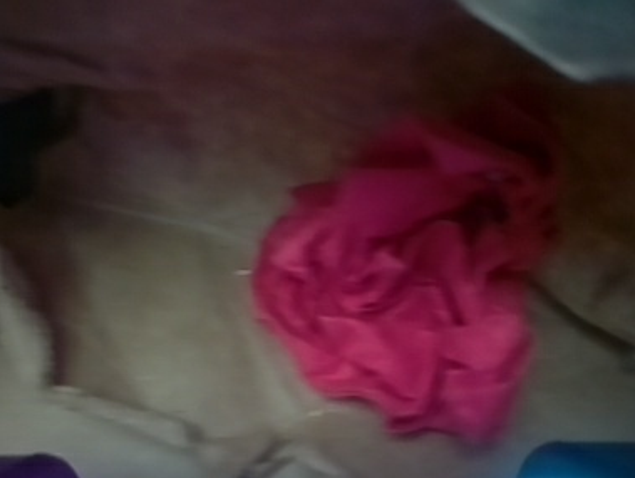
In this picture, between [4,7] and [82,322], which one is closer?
[4,7]

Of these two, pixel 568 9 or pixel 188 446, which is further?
pixel 188 446

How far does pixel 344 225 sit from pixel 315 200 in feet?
0.042

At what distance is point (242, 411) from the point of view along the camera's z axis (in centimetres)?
10.7

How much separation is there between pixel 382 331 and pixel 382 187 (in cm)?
2.6

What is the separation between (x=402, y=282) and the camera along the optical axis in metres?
0.098

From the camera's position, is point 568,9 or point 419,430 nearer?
point 568,9

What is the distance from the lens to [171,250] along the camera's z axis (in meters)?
0.125

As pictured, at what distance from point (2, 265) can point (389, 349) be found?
0.071 m

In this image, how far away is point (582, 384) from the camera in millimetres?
115

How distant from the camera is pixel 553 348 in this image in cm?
11.9

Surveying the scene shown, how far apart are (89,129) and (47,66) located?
3.9cm

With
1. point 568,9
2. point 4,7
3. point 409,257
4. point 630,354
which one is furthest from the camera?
point 630,354

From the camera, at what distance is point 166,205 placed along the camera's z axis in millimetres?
129

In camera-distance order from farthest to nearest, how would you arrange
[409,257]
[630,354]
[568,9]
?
1. [630,354]
2. [409,257]
3. [568,9]

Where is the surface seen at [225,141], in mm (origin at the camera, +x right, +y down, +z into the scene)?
(-21, -22, 128)

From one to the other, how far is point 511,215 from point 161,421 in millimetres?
74

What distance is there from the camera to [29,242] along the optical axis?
0.398 feet

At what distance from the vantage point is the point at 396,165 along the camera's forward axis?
0.292ft

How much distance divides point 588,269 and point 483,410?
0.049 meters

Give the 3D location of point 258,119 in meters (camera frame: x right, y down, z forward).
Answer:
(-0.013, -0.027, 0.126)

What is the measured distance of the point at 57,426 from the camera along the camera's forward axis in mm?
105

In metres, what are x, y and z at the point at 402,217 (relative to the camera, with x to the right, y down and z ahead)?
(0.014, -0.004, 0.094)
